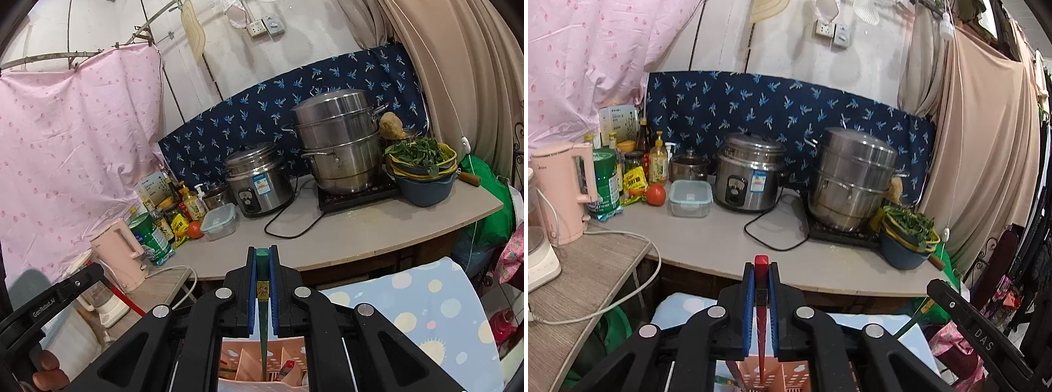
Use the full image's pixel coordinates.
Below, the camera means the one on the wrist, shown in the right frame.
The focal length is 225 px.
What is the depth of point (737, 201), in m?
0.77
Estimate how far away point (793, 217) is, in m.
0.86
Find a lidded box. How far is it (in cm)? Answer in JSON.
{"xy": [689, 198], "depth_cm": 70.6}
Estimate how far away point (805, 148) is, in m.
0.98
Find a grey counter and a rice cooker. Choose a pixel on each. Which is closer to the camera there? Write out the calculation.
Grey counter: pixel (724, 243), depth ≈ 63.3 cm
Rice cooker: pixel (748, 172), depth ≈ 73.2 cm
Compare the depths: 63.3 < 73.2
Closer to the camera: grey counter
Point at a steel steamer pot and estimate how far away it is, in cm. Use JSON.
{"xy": [851, 177], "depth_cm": 63.6}
